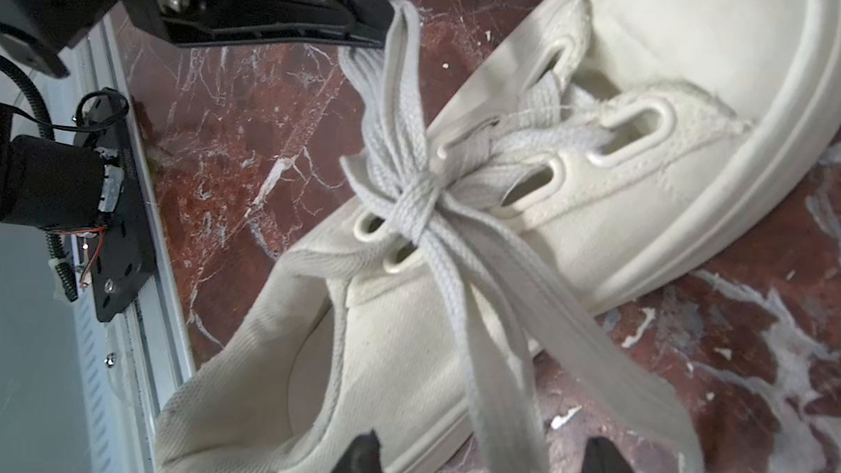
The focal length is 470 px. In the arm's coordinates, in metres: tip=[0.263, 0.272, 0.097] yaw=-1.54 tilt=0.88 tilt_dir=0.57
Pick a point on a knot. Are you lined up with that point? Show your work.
Knot: pixel (415, 205)
Spot straight below the gripper: (515, 437)
Offset right in the picture ≈ -0.019 m
Offset up in the picture ≈ 0.052 m
Picture right, in the arm's axes = (cos(yaw), sin(yaw)) = (cos(-1.54), sin(-1.54)) = (0.031, -1.000)
Picture up, in the arm's axes = (-sin(yaw), cos(yaw)) = (1.000, 0.031)
Move = offset right × picture right + offset up × picture up = -0.019 × (0.031, -1.000) + 0.052 × (1.000, 0.031) = (0.051, 0.021) m
Target = tip + move = (0.263, 0.272) + (0.051, 0.021) = (0.314, 0.293) m
Length of the move = √(0.051² + 0.021²) = 0.055 m
Lined up (within 0.02 m)? 0.055 ≥ 0.02, so no
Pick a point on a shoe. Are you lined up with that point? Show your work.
Shoe: pixel (653, 108)
Spot straight below the gripper: (515, 437)
Offset right in the picture ≈ 0.035 m
Offset up in the picture ≈ 0.075 m
Picture right, in the arm's axes = (cos(yaw), sin(yaw)) = (cos(-1.54), sin(-1.54)) = (0.031, -1.000)
Picture up, in the arm's axes = (-sin(yaw), cos(yaw)) = (1.000, 0.031)
Move = offset right × picture right + offset up × picture up = 0.035 × (0.031, -1.000) + 0.075 × (1.000, 0.031) = (0.076, -0.033) m
Target = tip + move = (0.263, 0.272) + (0.076, -0.033) = (0.339, 0.239) m
Length of the move = √(0.076² + (-0.033)²) = 0.083 m
Lined up (within 0.02 m)? 0.083 ≥ 0.02, so no
